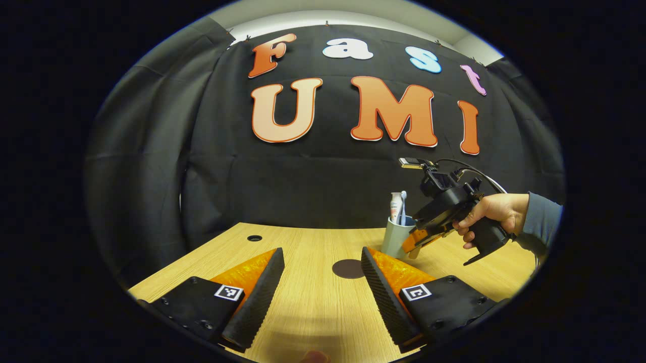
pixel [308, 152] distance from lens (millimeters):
613
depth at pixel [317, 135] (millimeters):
599
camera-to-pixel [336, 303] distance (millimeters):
235
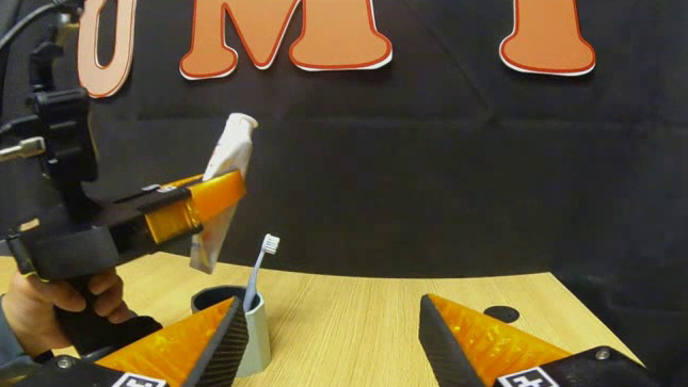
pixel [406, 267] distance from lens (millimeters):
547
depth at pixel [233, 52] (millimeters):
474
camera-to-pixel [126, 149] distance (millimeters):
590
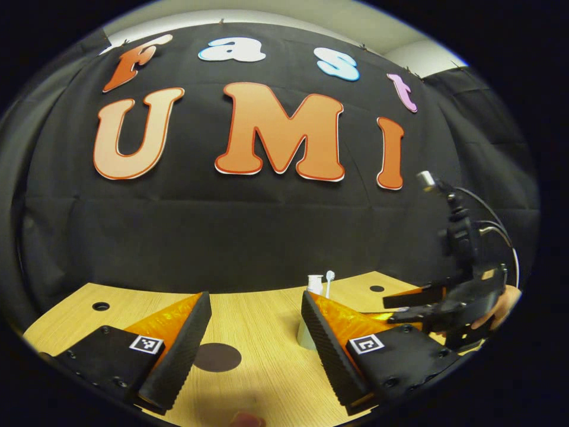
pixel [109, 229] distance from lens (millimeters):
373
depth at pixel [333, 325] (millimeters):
93
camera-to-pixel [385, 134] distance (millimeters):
638
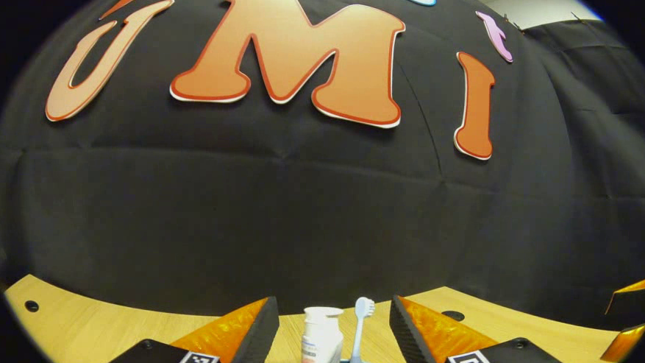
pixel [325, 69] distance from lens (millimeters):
367
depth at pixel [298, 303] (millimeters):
366
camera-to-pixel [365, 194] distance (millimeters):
405
